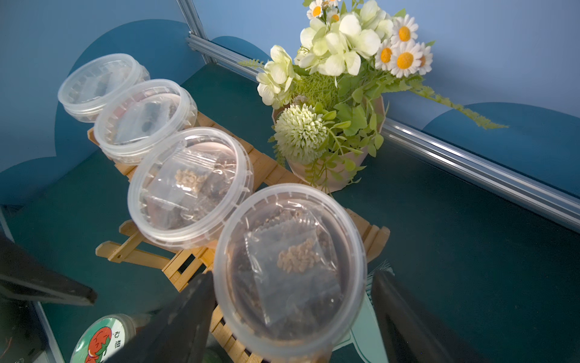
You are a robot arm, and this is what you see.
- Which is the closer of the two, the spot at pixel x=384, y=50 or the spot at pixel x=109, y=231?
= spot at pixel x=384, y=50
- Which is the closer of the two, the spot at pixel x=62, y=155 or the spot at pixel x=516, y=274?
= spot at pixel x=516, y=274
- Which is the closer of the two, the spot at pixel x=462, y=162 or the spot at pixel x=450, y=57?
= spot at pixel x=450, y=57
- Give me the depth of the spot at pixel x=197, y=19. Measure in cm.
= 66.0
